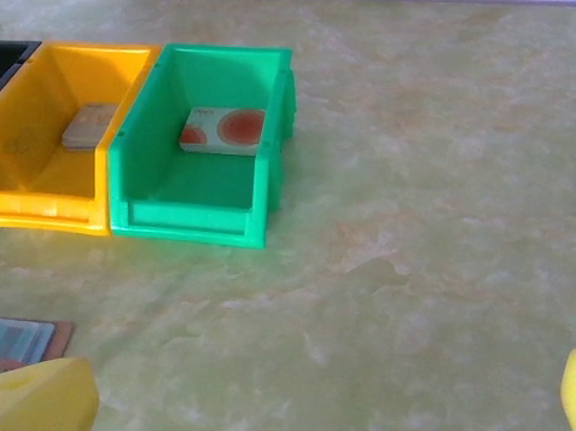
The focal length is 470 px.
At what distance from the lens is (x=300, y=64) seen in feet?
1.760

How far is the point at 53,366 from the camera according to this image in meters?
0.089

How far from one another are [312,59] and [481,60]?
195 millimetres

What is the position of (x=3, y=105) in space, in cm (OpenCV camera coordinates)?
(-23.8, -9.2, 40.2)

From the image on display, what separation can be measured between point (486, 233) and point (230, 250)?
210 mm

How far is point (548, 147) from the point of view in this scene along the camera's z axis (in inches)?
16.93

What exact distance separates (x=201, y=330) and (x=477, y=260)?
21.8 centimetres

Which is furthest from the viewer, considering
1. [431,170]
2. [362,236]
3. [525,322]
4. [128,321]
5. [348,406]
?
[431,170]

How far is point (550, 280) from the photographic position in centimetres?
34.8

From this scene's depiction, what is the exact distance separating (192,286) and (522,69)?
42.3cm

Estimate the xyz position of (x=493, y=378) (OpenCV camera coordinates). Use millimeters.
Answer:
(137, 109, 310)

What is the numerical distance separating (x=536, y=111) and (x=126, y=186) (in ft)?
1.310

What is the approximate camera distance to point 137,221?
14.45 inches

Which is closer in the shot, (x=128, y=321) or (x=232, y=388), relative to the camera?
(x=232, y=388)

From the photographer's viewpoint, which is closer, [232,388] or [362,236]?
[232,388]

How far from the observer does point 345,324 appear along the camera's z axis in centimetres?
34.2

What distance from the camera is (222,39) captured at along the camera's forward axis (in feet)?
1.899

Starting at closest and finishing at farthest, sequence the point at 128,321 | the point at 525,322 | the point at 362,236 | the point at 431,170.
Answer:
the point at 525,322 → the point at 128,321 → the point at 362,236 → the point at 431,170

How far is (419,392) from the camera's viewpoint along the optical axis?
309 mm

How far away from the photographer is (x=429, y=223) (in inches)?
15.28

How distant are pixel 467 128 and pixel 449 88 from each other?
65mm

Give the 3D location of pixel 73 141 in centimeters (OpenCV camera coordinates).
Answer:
(-20.7, -7.2, 46.4)

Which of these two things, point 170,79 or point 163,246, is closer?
point 163,246
